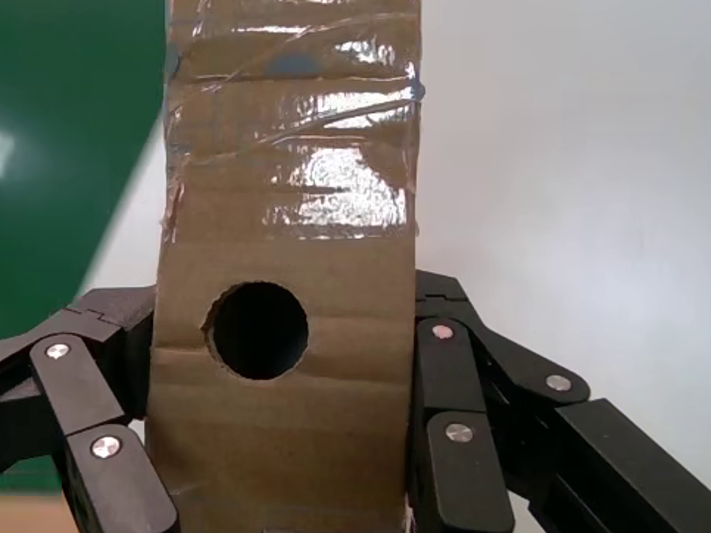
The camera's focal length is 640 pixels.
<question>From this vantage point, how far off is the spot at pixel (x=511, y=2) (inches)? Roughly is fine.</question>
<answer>20 in</answer>
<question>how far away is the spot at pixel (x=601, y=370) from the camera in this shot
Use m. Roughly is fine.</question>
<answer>0.46 m</answer>
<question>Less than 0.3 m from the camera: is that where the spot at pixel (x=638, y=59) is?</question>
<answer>No</answer>
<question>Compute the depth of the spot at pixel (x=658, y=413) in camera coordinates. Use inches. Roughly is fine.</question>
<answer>18 in</answer>
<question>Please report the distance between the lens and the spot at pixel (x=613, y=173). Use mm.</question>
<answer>475 mm</answer>
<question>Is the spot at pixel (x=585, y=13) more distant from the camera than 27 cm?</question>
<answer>Yes</answer>
